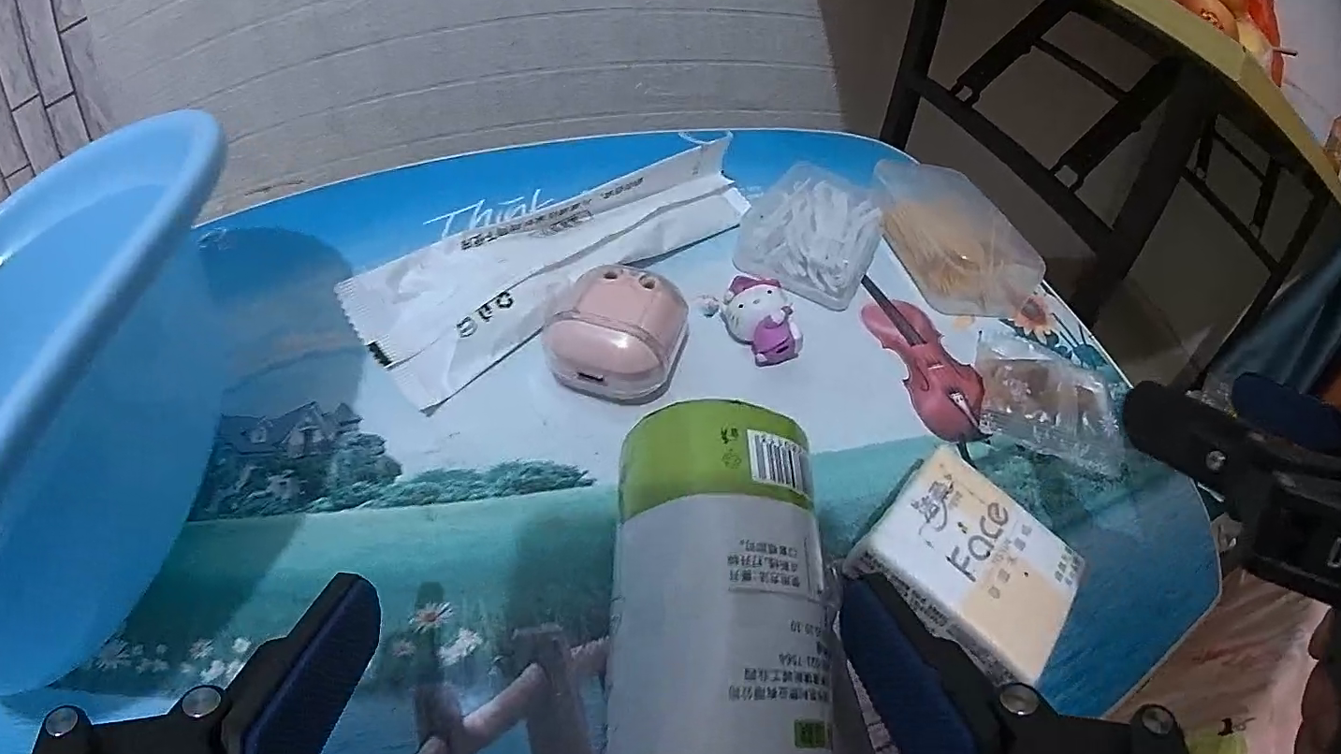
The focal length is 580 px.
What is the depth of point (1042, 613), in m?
0.113
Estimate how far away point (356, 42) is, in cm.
54.5
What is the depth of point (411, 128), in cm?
66.0
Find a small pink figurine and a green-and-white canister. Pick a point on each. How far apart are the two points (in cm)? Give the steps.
Small pink figurine: at (758, 310), depth ≈ 19.3 cm
Green-and-white canister: at (721, 715), depth ≈ 8.4 cm
Offset in the image plane ≈ 9.2 cm
Depth offset = 19.3 − 8.4 = 10.9 cm
Distance = √(offset in the image plane² + depth offset²) = √(9.2² + 10.9²) = 14.3 cm
